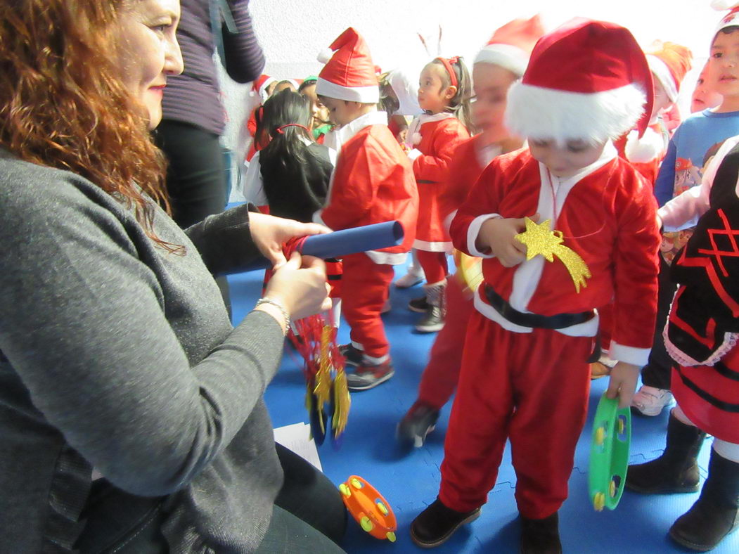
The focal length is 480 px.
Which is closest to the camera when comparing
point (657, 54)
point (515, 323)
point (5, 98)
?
point (5, 98)

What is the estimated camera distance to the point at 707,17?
4543 millimetres

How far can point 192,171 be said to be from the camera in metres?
1.19

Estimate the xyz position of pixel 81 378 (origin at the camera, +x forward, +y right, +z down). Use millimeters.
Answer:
(428, -255, 90)

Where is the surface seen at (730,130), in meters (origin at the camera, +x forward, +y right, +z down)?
(1.42, 1.06, -0.43)

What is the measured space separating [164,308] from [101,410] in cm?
16

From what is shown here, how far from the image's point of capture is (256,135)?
85.2 inches

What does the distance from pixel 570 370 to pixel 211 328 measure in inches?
27.6

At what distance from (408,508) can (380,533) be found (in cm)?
14

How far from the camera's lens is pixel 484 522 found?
119 centimetres

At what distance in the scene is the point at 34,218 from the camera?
418mm

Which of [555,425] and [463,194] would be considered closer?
[555,425]

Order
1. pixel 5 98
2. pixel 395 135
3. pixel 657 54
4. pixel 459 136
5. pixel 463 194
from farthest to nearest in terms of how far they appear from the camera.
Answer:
pixel 395 135
pixel 459 136
pixel 657 54
pixel 463 194
pixel 5 98

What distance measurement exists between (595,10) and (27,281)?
4.97m

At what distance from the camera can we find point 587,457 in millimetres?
1396

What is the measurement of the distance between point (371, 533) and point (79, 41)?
108cm

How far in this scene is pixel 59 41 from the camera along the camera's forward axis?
1.52ft

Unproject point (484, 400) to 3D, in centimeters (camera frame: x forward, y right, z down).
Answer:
(103, 24, 26)

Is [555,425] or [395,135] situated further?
[395,135]

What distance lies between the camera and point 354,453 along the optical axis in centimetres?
141

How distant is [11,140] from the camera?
45 centimetres

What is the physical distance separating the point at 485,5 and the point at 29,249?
499cm
